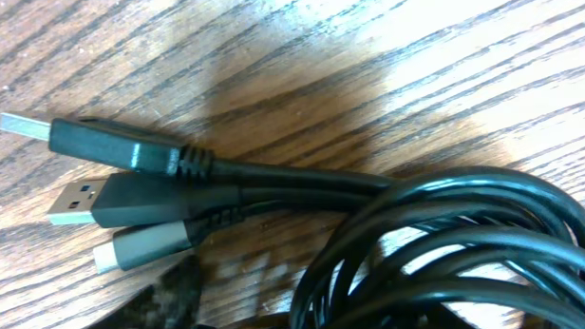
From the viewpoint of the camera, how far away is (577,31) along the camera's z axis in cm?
7.9

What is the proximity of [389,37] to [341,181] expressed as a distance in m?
0.040

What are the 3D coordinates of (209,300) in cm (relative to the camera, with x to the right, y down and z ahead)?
(-2.8, 4.5, 10.2)

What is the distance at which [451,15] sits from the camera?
7.8 centimetres

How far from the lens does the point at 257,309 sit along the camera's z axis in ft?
0.339

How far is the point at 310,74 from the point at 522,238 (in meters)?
0.066

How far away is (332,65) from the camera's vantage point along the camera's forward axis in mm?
82

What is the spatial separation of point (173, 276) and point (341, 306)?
44 mm

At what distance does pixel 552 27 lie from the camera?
0.257ft

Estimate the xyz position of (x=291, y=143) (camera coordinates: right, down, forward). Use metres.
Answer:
(0.000, -0.006, 0.087)

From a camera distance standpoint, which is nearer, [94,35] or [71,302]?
[94,35]

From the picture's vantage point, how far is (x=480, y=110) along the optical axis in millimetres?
84

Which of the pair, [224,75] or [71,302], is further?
[71,302]

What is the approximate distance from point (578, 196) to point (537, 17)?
0.175ft

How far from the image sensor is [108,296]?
0.339 feet

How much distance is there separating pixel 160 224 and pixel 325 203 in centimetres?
4.7

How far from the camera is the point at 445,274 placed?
75mm

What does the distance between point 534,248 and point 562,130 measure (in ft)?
0.120

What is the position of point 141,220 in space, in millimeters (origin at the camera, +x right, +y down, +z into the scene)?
(-42, 16, 86)

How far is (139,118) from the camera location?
0.087 meters
